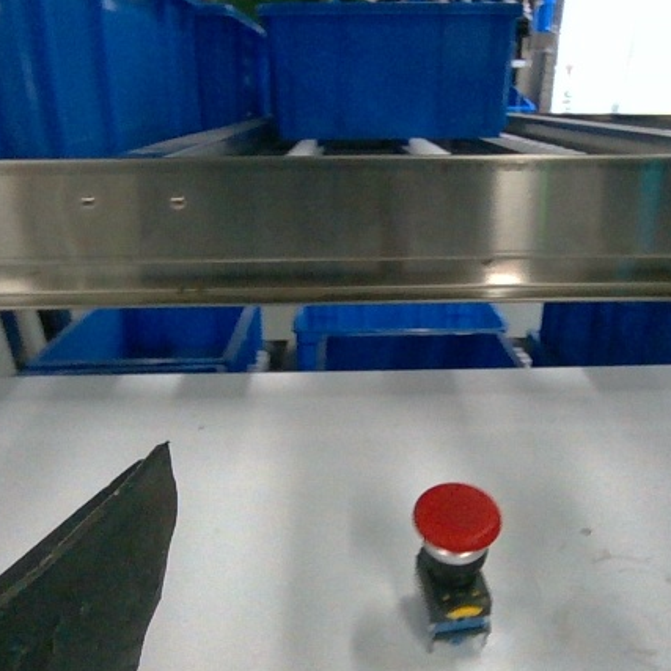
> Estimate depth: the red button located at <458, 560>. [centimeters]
26.7 cm
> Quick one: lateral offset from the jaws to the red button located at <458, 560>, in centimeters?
right by 2.8 cm
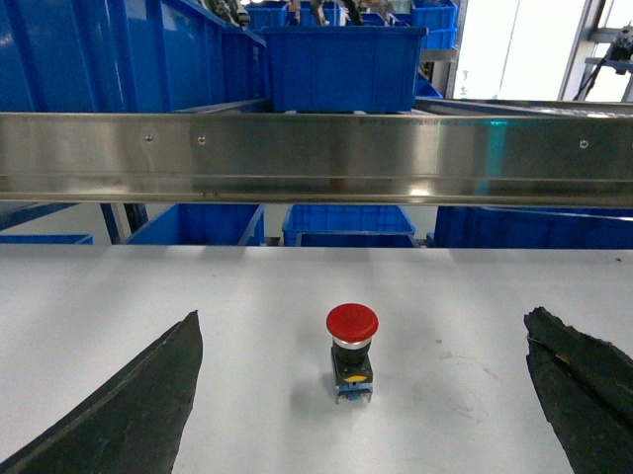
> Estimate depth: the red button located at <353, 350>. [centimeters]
29.1 cm
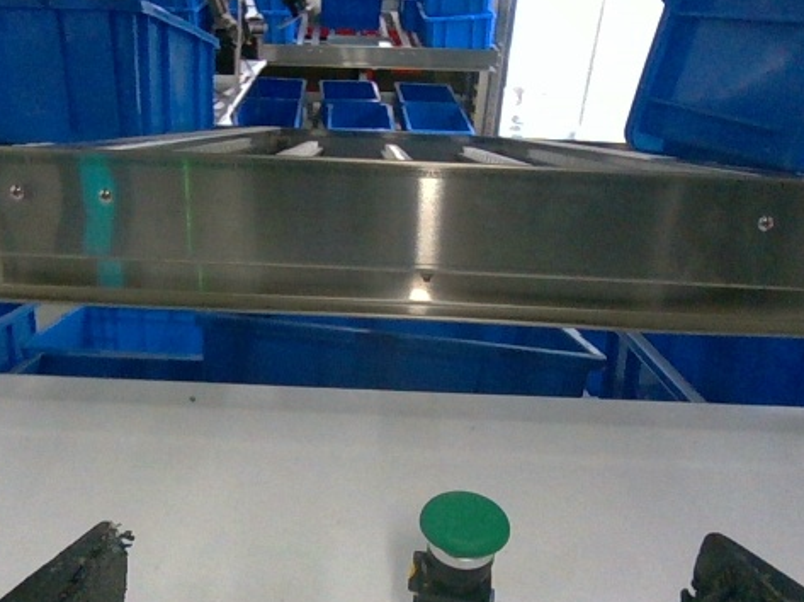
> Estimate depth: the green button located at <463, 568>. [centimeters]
29.6 cm
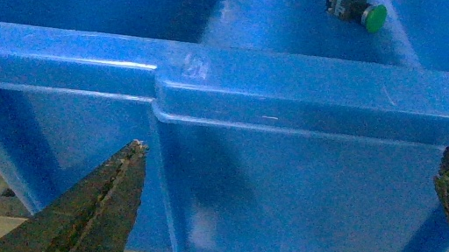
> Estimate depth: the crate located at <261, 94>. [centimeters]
10.0 cm
